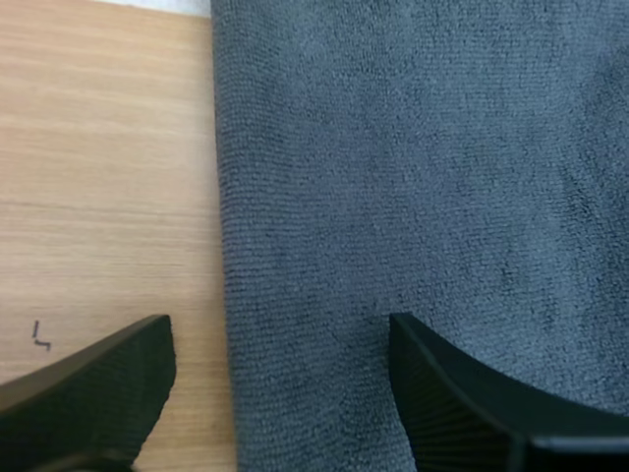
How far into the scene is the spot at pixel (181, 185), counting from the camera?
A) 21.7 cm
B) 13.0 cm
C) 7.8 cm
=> B)
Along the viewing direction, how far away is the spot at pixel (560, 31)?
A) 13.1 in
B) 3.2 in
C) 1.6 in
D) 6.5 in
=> D)
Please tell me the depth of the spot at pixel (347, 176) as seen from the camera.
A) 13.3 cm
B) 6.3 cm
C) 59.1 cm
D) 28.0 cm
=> A)
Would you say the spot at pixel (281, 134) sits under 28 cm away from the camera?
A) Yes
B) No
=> A)
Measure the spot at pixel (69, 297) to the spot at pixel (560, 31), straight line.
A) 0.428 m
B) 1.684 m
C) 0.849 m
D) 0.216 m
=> D)
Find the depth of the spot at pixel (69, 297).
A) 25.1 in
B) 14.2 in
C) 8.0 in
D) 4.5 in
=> D)
